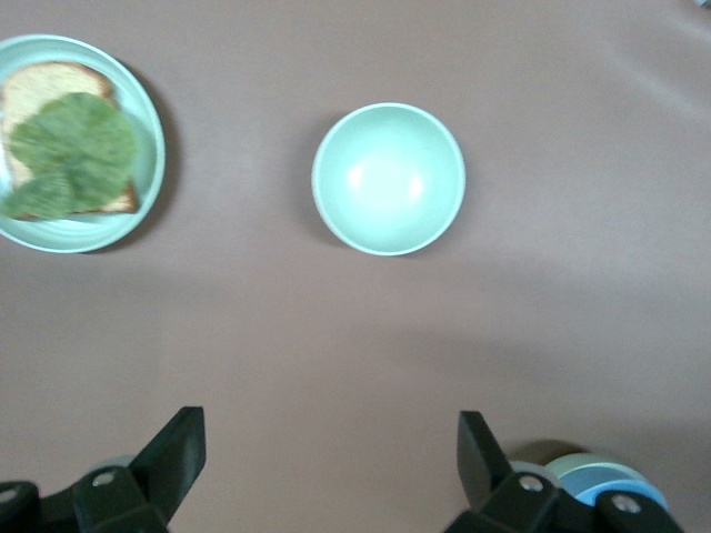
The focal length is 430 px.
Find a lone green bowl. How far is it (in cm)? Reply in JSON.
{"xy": [388, 179], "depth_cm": 42.8}
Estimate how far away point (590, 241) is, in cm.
45.6
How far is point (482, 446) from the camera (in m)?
0.124
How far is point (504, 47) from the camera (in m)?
0.427
